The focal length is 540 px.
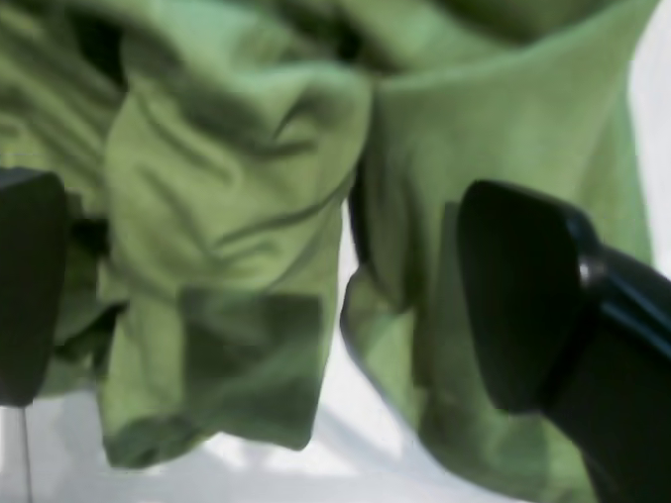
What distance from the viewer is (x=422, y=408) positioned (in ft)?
0.624

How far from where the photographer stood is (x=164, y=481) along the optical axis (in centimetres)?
17.9

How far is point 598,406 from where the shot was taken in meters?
0.073

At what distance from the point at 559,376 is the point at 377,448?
131 millimetres

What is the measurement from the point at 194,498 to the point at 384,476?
0.067 meters

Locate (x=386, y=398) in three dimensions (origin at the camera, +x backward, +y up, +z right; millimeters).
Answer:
(-196, -52, 17)

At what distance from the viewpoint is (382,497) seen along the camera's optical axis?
7.73 inches

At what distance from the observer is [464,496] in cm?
20.3

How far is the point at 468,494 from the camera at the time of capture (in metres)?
0.204

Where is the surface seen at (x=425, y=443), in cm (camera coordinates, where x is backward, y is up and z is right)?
(-19.4, -6.7, 3.0)

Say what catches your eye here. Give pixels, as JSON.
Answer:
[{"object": "t-shirt", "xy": [234, 150]}]

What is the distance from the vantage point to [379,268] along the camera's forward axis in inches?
7.28

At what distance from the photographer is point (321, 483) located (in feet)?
0.628
